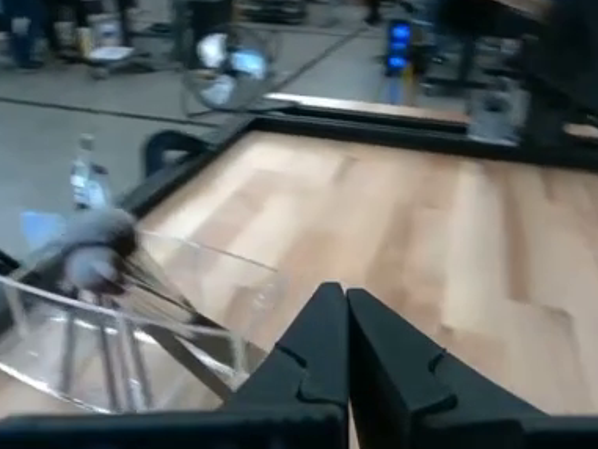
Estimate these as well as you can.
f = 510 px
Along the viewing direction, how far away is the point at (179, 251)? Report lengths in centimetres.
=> 41.9 centimetres, roughly.
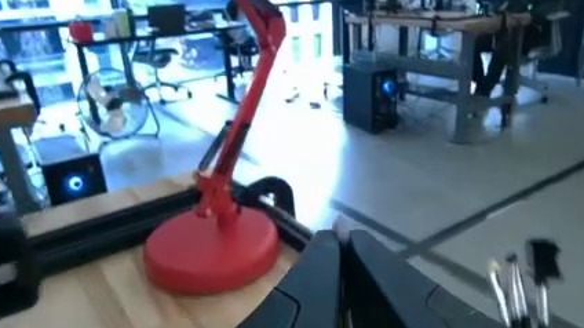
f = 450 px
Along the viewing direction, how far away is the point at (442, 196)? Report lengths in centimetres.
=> 242.5 centimetres, roughly.
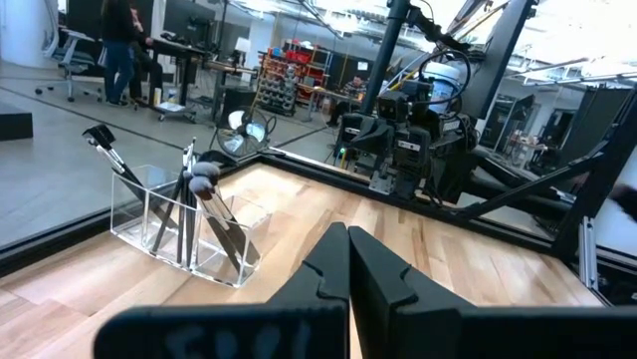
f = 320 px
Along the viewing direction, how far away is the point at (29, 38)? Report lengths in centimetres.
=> 309.6 centimetres, roughly.
